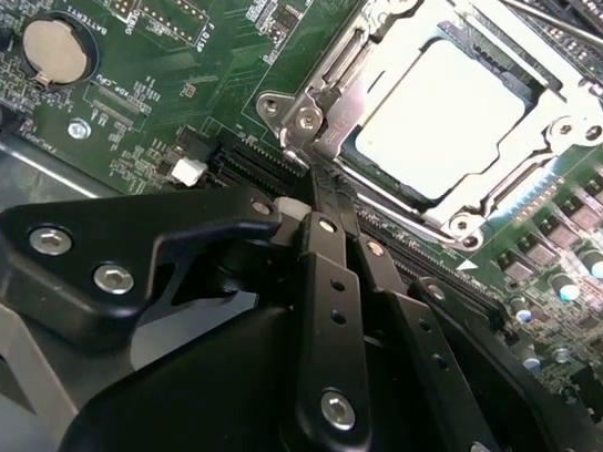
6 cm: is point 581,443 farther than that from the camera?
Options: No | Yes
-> Yes
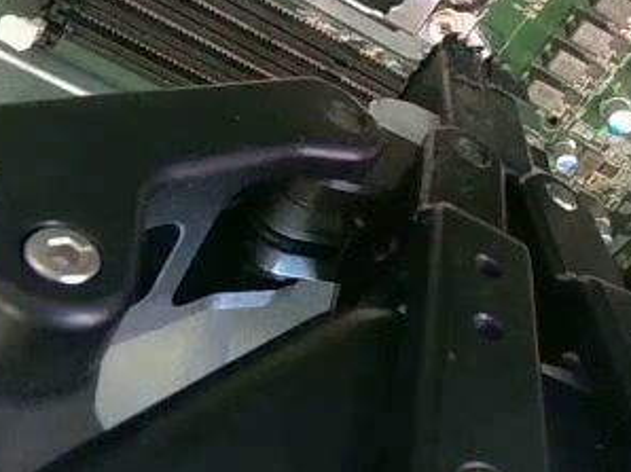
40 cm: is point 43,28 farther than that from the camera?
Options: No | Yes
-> No
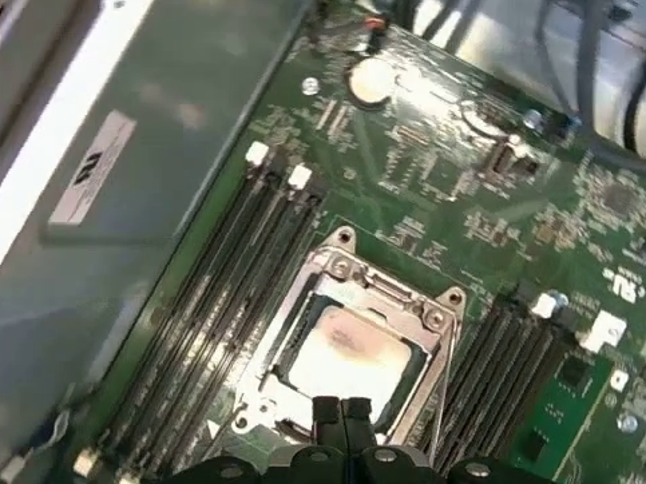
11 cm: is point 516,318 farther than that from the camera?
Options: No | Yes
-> Yes
